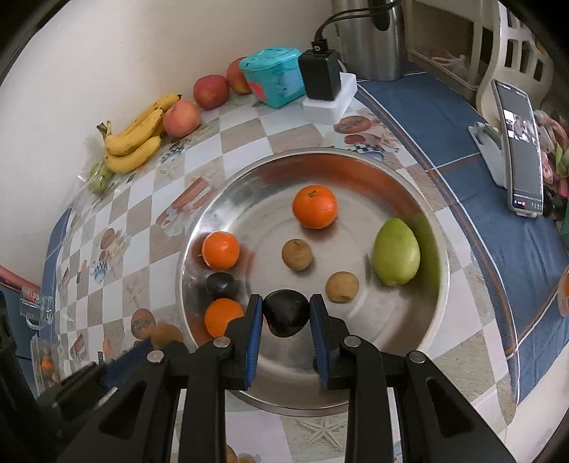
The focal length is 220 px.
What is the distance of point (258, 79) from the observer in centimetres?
24.7

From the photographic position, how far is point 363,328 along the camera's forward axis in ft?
0.53

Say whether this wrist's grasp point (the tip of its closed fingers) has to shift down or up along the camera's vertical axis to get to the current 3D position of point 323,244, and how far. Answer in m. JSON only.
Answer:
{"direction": "up", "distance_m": 0.037}

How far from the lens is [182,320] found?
0.17 metres

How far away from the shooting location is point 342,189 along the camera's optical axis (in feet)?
0.68

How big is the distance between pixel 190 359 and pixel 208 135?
33.9cm

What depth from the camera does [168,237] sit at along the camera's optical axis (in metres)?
0.25

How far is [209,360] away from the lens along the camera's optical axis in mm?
67

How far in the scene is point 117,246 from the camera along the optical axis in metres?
0.28

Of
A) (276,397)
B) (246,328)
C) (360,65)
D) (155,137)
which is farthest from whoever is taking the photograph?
(155,137)

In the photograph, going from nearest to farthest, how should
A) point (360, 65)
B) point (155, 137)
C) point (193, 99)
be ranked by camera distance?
point (360, 65) → point (155, 137) → point (193, 99)

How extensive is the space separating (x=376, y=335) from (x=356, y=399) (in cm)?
12.1

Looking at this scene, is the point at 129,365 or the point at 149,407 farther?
the point at 129,365

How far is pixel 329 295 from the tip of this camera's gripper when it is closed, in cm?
5.1

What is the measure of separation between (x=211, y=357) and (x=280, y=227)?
0.16 m

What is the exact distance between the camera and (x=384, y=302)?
16.3 centimetres

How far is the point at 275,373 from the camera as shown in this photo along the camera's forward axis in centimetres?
16.0

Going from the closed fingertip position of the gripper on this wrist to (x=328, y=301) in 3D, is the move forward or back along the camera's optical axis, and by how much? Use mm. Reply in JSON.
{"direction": "forward", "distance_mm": 48}

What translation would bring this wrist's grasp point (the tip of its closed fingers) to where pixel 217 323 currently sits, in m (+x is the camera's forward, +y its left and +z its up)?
(0.032, 0.054, -0.026)

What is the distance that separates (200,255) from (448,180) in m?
0.28

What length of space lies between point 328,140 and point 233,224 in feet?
0.50

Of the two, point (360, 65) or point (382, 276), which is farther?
point (360, 65)

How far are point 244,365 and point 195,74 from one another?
52.4cm

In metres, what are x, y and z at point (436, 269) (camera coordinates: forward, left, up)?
(0.134, -0.115, -0.018)

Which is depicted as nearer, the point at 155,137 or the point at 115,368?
the point at 115,368

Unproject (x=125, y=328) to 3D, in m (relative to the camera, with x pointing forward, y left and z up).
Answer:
(0.224, 0.216, -0.114)

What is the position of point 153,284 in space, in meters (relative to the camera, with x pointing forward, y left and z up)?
(0.234, 0.161, -0.049)
